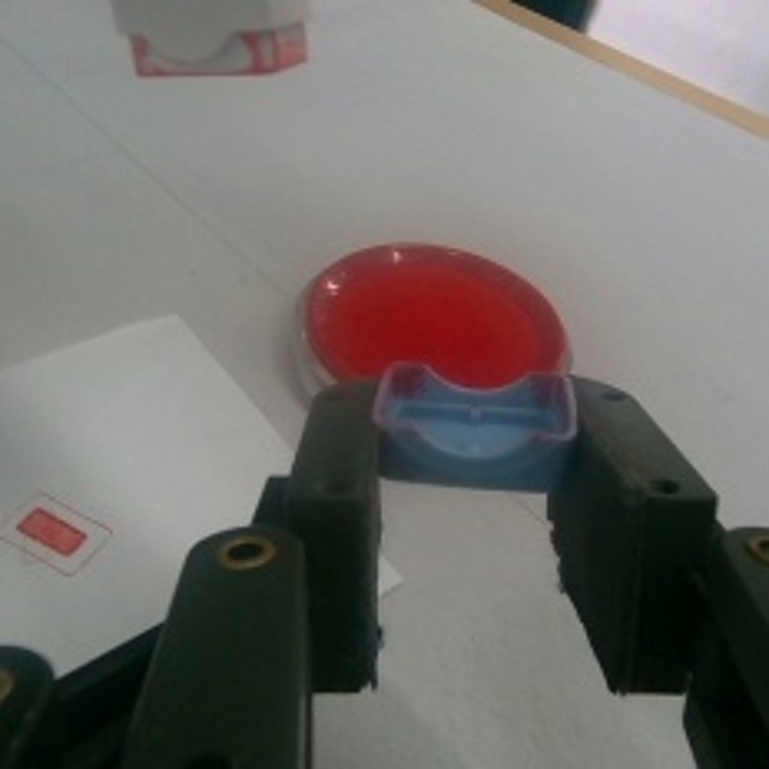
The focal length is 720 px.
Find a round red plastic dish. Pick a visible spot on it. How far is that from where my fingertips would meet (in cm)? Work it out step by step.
Where the fingertips would meet: at (460, 438), depth ≈ 11.2 cm
Round red plastic dish: at (412, 303), depth ≈ 21.5 cm
Ahead = object depth − fingertip depth = 21.5 − 11.2 = 10.3 cm
Right of the fingertips ≈ -0.6 cm
Down from the fingertips ≈ -3.4 cm
Total distance = √(ahead² + right² + down²) = √(10.3² + (-0.6)² + (-3.4)²) = 10.9 cm
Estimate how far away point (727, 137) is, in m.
0.38
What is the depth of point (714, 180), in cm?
33.7
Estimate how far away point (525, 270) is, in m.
0.26
